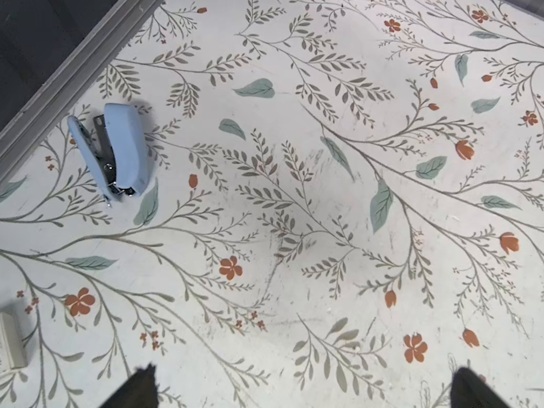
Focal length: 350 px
Question: In a left-to-right mirrored copy of this picture, which half holds the pale-blue stapler: right or left?
A) left
B) right
Answer: B

Question: If I crop the image to keep only what lies right of the gripper, will the pale-blue stapler still be in the crop?
A) yes
B) no
Answer: B

